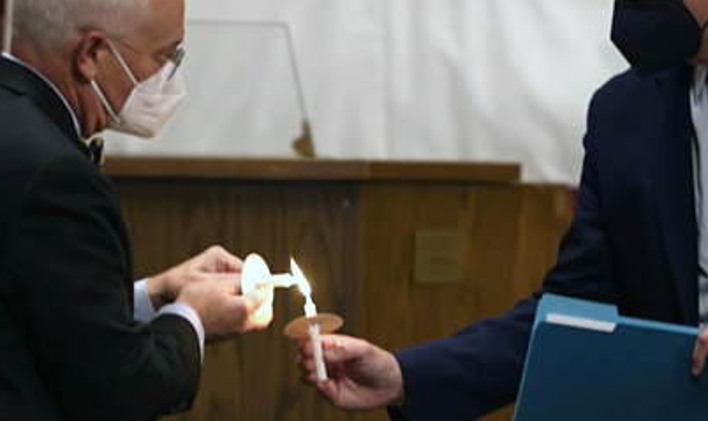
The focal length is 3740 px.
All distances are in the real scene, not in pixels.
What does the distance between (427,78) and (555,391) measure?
169 inches

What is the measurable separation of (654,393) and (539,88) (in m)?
4.22

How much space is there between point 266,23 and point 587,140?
3923mm

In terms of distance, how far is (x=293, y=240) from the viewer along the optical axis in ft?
21.9

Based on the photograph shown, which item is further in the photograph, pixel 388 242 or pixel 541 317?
pixel 388 242

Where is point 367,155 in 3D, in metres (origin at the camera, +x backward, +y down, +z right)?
(-8.79, -0.13, 0.03)

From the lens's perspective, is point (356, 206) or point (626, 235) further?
point (356, 206)

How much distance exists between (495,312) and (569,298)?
2.62m

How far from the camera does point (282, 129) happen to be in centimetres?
875

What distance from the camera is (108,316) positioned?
399cm

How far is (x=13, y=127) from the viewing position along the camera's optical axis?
4083 mm

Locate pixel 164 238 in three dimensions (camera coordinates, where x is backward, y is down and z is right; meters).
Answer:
(-6.75, 0.05, -0.34)

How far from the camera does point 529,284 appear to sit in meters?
7.49

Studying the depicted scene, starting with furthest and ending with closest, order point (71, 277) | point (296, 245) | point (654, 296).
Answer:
point (296, 245), point (654, 296), point (71, 277)

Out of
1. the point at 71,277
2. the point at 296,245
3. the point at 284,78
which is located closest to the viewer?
the point at 71,277

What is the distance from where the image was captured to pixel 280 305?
6.72 meters

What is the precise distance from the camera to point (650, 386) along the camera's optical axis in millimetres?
4447

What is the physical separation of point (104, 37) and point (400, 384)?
773 millimetres

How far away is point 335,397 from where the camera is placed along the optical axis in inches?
188

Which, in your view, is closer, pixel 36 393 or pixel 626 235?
pixel 36 393

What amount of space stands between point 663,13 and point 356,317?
220 cm

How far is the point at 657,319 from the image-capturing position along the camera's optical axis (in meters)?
4.72

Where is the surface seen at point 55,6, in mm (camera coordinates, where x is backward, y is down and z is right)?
(-4287, -233, -341)
